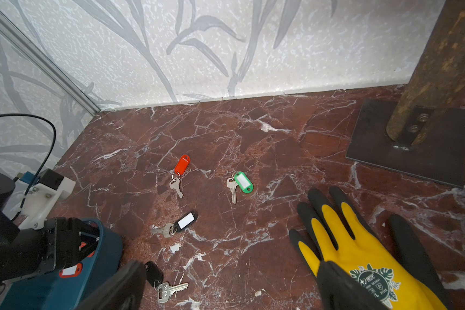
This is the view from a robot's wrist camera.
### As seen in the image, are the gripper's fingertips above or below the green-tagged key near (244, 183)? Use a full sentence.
In the image, the gripper's fingertips are below the green-tagged key near (244, 183).

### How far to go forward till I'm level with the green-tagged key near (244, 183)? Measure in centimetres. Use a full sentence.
Ignoring sideways offset, the green-tagged key near (244, 183) is ahead of the fingertips along the gripper's pointing direction by 23.6 cm.

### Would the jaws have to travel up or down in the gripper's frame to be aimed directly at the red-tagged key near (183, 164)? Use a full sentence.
In gripper coordinates, the vertical direction toward the red-tagged key near (183, 164) is down.

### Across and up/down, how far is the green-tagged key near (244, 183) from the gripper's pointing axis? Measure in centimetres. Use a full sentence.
The sideways and vertical offset from the gripper's axis to the green-tagged key near (244, 183) is 2.5 cm right and 10.0 cm down.

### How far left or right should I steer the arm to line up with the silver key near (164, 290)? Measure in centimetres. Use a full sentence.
Lining my fingers up with the silver key near (164, 290) takes a sideways move of 10.6 cm left.

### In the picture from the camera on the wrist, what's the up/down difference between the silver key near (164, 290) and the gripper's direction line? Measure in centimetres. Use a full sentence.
According to the wrist camera, the silver key near (164, 290) sits relative to the claw's center line at 21.2 cm down.

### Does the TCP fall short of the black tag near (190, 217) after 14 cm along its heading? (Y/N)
Y

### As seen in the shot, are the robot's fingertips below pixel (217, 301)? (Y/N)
N.

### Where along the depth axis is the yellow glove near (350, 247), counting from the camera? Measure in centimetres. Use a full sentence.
Relative to the camera, the yellow glove near (350, 247) sits at a depth of 22.9 cm.

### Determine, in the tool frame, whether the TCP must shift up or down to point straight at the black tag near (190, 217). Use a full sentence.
In the gripper frame, the vertical direction toward the black tag near (190, 217) is down.

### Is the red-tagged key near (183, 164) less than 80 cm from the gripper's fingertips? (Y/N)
Y

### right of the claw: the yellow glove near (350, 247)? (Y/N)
Y

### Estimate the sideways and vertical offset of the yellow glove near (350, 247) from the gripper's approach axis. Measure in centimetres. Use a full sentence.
In the end effector's frame, pointing the fingers straight at the yellow glove near (350, 247) calls for a shift of 15.1 cm right and 10.2 cm down.

